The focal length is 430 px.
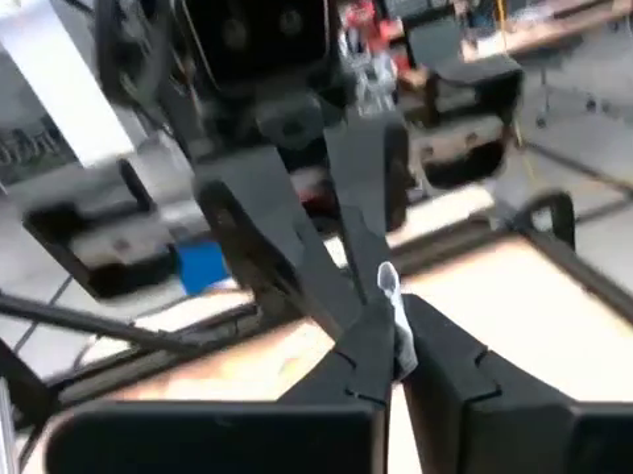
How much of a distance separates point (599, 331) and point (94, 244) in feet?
1.521

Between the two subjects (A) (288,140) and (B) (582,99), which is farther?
(B) (582,99)

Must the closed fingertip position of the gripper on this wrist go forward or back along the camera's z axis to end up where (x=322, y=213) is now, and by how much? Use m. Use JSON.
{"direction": "forward", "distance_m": 0.069}

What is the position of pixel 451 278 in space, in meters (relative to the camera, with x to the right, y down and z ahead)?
(0.188, 0.058, 0.578)

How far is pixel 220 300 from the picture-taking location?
0.730 metres

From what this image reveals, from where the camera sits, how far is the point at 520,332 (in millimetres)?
456

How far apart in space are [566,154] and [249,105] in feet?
9.490

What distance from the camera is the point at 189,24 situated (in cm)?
13.8

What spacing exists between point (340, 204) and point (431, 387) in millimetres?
75

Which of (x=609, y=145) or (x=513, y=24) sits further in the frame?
(x=609, y=145)

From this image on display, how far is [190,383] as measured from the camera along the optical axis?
0.586 m

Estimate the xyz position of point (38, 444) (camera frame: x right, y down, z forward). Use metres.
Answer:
(-0.367, 0.276, 0.588)

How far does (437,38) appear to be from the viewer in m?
2.053

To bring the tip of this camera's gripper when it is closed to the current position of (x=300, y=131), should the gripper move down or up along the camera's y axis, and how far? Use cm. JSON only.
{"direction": "up", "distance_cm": 5.9}

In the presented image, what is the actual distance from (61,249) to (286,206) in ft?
0.260

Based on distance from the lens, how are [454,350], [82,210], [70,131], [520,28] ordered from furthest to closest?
1. [70,131]
2. [520,28]
3. [82,210]
4. [454,350]

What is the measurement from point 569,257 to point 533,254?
0.052 m

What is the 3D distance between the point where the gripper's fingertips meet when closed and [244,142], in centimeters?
8.7

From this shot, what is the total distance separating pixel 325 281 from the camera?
0.411 feet

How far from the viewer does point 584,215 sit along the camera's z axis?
196.9 cm

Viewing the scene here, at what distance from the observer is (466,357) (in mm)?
68

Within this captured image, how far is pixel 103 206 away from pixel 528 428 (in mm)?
156

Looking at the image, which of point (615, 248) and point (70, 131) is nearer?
point (615, 248)

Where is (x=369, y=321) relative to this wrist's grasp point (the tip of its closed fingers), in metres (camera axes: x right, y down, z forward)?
(-0.008, -0.002, -0.022)

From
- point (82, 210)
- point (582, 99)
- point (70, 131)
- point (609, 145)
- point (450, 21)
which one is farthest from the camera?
point (70, 131)

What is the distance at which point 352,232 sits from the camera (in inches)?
5.16

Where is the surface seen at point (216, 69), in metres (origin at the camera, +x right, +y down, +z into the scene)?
(-0.034, -0.058, 0.151)
